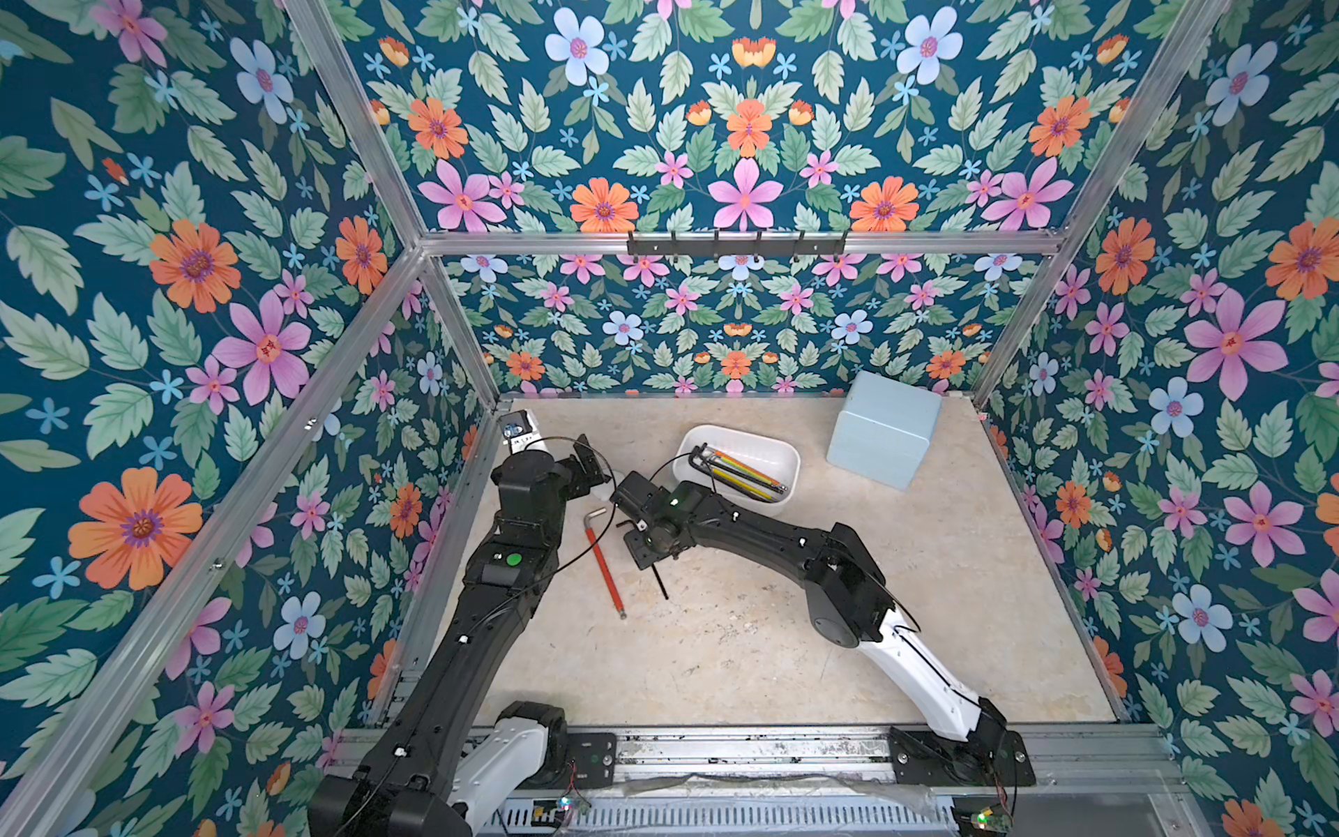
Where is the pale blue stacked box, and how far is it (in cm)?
(886, 430), 94.9 cm
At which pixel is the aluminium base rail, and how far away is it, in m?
(906, 767), 0.741 m
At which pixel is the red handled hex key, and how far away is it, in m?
(589, 532), 0.994 m
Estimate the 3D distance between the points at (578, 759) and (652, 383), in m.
0.784
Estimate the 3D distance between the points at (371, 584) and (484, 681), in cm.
52.3
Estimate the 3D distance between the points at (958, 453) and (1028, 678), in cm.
46.6
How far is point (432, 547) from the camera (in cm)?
103.1
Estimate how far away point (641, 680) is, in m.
0.831
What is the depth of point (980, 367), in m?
1.208
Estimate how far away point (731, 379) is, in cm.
123.7
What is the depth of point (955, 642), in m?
0.865
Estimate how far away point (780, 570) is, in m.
0.621
